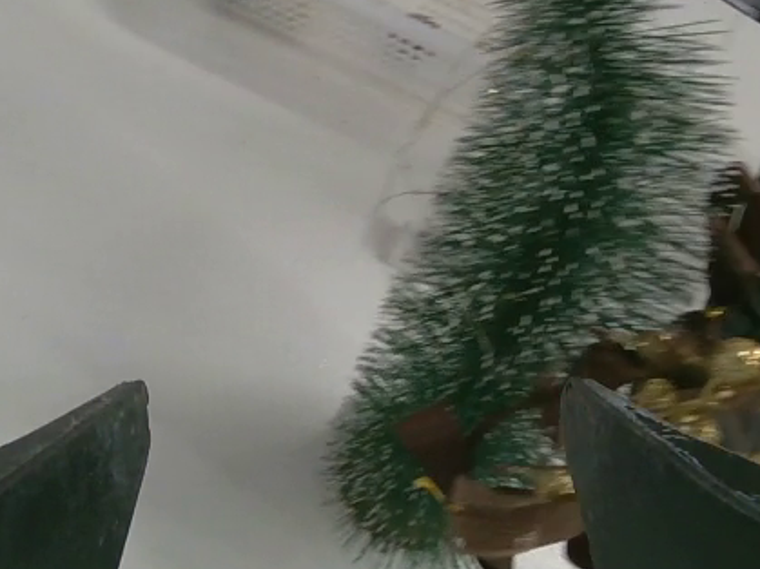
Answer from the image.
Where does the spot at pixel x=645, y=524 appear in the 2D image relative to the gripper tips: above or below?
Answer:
In the 2D image, the spot at pixel x=645, y=524 is below the gripper tips.
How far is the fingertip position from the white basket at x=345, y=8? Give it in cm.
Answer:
The separation between the fingertips and the white basket at x=345, y=8 measures 41.4 centimetres.
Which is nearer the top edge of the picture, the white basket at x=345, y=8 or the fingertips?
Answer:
The white basket at x=345, y=8 is closer to the top edge than the fingertips.
